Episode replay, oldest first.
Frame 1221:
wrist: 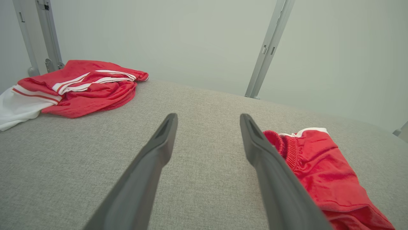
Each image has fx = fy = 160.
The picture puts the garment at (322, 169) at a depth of twenty-three centimetres.
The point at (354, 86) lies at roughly seventy-nine centimetres from the camera.
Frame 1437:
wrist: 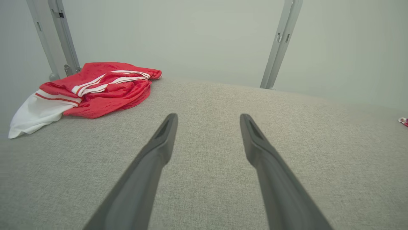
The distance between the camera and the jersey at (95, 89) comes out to thirty-three centimetres.
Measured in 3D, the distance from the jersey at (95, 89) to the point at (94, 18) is fifty-nine centimetres.
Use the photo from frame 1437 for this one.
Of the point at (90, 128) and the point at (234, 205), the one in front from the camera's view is the point at (234, 205).
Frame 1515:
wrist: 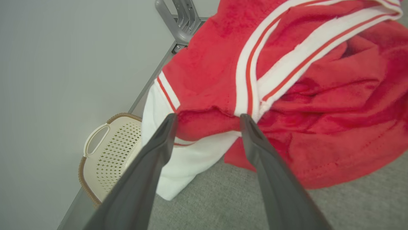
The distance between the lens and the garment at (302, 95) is eleven centimetres.
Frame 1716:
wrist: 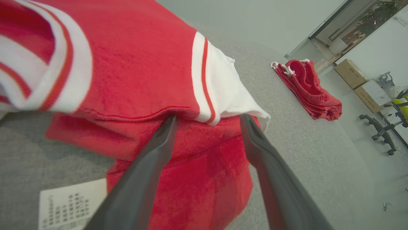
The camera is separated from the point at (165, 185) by ten centimetres.
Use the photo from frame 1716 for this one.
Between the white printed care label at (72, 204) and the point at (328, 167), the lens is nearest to the white printed care label at (72, 204).
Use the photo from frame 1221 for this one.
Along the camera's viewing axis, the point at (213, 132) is thirty centimetres out.
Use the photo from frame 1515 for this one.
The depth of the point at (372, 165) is nine centimetres.
